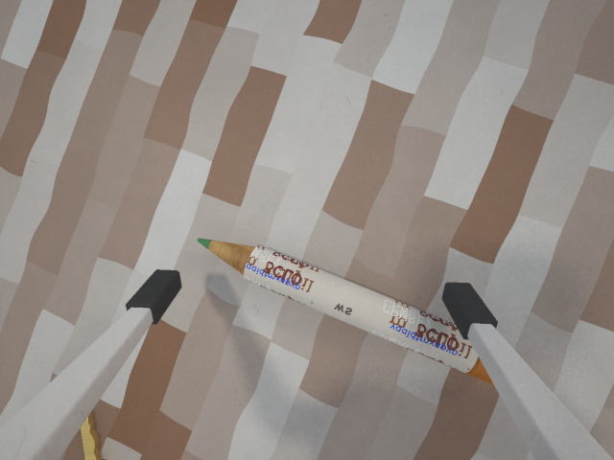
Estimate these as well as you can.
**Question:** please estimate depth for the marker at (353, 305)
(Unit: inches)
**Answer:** 4.8 in, roughly.

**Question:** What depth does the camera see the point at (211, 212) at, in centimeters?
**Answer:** Roughly 14.8 cm.

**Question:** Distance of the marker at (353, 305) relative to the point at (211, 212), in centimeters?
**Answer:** Around 7.5 cm.

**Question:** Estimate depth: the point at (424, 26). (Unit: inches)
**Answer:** Approximately 5.4 in.

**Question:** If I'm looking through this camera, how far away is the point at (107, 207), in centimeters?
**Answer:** That's 15.5 cm.

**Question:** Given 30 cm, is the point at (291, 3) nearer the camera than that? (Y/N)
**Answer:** Y.

